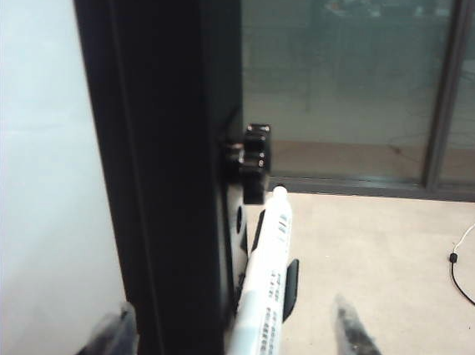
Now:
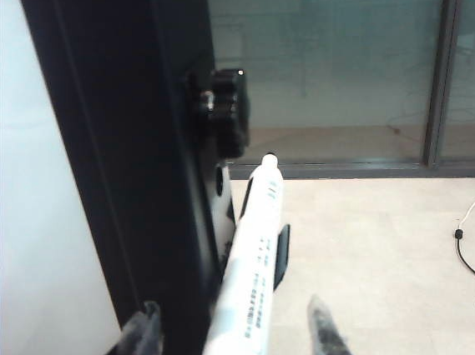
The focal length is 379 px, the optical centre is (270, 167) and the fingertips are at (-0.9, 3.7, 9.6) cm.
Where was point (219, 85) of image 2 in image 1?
[249, 142]
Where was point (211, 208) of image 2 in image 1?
[232, 246]
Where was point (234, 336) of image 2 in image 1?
out of view
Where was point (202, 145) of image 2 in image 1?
[228, 187]
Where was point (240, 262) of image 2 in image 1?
[253, 296]
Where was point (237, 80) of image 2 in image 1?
[265, 138]
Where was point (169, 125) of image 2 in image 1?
[205, 176]
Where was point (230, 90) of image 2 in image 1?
[259, 148]
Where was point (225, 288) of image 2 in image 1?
[240, 321]
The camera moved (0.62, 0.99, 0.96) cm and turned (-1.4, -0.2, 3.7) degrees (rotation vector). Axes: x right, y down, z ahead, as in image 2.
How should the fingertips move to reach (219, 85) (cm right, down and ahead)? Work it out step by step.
Match in image 1: (249, 142)
Lens distortion: small
With the camera's turn undone = (249, 142) rotated by (1.4, 0.2, -3.7) degrees = (248, 134)
Parallax in y = 134 - 85 = 49 px
Pixels from centre = 134 - 167 = -33 px
Depth = (focal length * move down - pixels from centre * move ahead) / parallax = (379 * 0.99 - (-33) * 0.96) / 49 = (375.21 - (-31.68)) / 49 = 406.89 / 49 = 8.3 cm
Right of the camera = (x - centre x) * depth / focal length = (219 - 270) * 8.3 / 379 = -1.1 cm
Down from the camera = (y - centre y) * depth / focal length = (85 - 167) * 8.3 / 379 = -1.8 cm
From the fingertips = (right, down, depth) - fingertips = (-1.1, -1.8, 8.3) - (-0.9, 3.7, 9.6) = (-0.2, -5.5, -1.3) cm
Would closing now pinch that exact spot? no
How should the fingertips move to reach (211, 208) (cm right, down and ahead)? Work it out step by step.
Match in image 1: (232, 246)
Lens distortion: small
With the camera's turn undone = (232, 246) rotated by (1.4, 0.2, -3.7) degrees = (238, 239)
Parallax in y = 239 - 208 = 31 px
Pixels from centre = 239 - 167 = 72 px
Depth = (focal length * move down - pixels from centre * move ahead) / parallax = (379 * 0.99 - 72 * 0.96) / 31 = (375.21 - 69.12) / 31 = 306.09 / 31 = 9.9 cm
Right of the camera = (x - centre x) * depth / focal length = (211 - 270) * 9.9 / 379 = -1.5 cm
Down from the camera = (y - centre y) * depth / focal length = (208 - 167) * 9.9 / 379 = 1.1 cm
From the fingertips = (right, down, depth) - fingertips = (-1.5, 1.1, 9.9) - (-0.9, 3.7, 9.6) = (-0.6, -2.6, 0.3) cm
Would closing now pinch that exact spot? no
